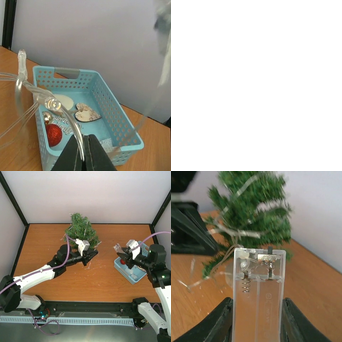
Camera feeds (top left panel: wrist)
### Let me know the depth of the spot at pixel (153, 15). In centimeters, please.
about 56.2 centimeters

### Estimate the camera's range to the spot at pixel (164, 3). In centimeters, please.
about 13.3 centimeters

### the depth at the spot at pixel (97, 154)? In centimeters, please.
about 7.2 centimeters

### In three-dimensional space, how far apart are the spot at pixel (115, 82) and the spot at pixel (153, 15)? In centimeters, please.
about 26.3 centimeters

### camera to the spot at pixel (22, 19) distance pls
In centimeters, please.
about 73.4 centimeters

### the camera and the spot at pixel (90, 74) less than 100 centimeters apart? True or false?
true

